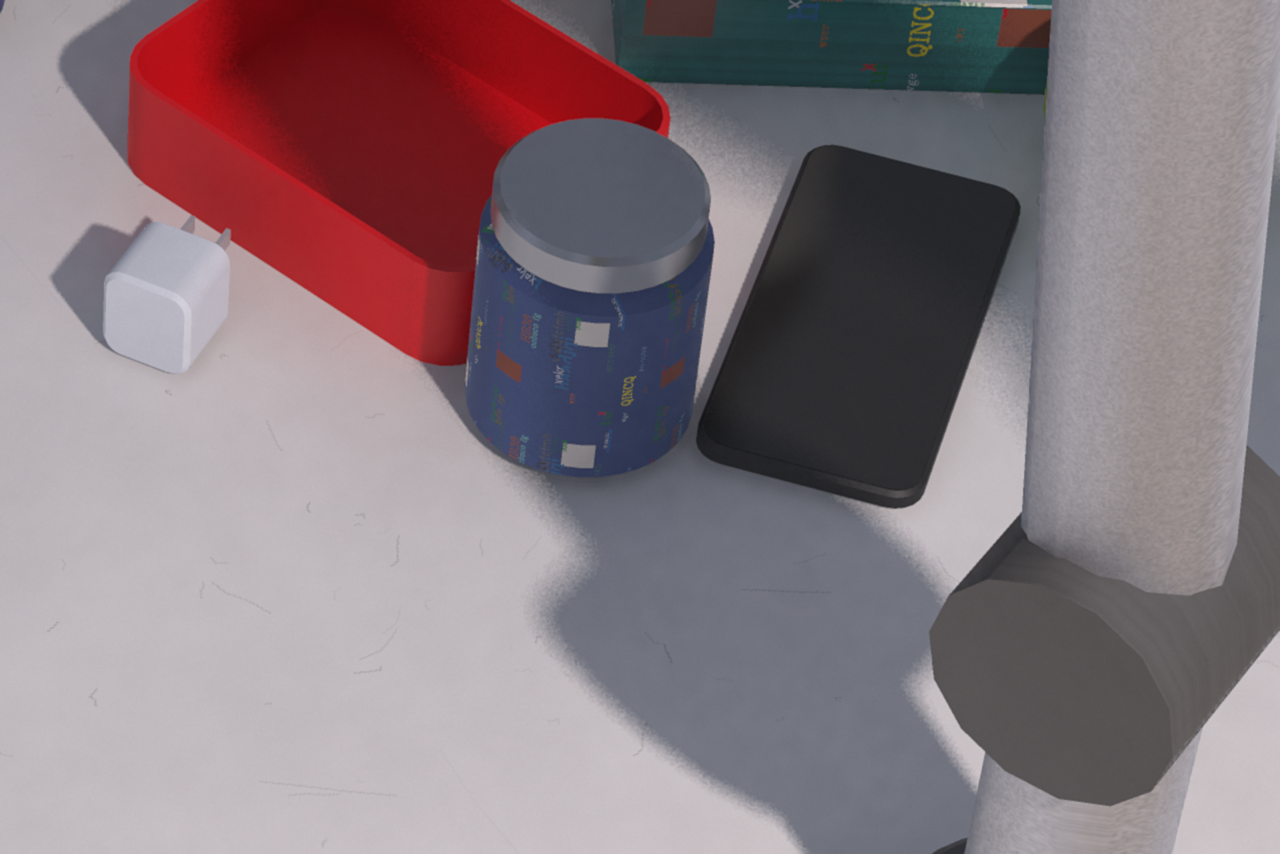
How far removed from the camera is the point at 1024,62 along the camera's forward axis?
181.8 cm

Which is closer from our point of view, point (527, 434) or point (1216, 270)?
point (1216, 270)

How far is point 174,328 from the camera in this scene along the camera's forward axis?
168.0cm

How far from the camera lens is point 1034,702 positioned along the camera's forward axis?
1.39 metres

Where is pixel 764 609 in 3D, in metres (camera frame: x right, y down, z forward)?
(0.038, 0.056, 1.646)

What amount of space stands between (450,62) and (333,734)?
0.31 m

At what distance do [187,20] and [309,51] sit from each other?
0.202 ft

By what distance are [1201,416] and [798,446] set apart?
14.23 inches

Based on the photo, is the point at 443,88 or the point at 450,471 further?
the point at 443,88

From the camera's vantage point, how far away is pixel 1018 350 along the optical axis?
1.74m

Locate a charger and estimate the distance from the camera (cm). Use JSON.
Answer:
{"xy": [167, 296], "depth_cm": 167.2}

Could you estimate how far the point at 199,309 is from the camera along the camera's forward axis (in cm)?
168.0

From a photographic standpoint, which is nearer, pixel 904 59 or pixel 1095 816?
pixel 1095 816

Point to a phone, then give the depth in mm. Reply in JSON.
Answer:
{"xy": [860, 327], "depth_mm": 1728}

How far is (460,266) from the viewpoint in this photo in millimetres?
1739

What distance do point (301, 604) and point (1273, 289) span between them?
358 mm

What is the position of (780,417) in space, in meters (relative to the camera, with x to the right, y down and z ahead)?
(0.045, -0.003, 1.695)

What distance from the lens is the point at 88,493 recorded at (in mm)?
1656

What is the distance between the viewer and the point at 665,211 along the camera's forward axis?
162.9 centimetres
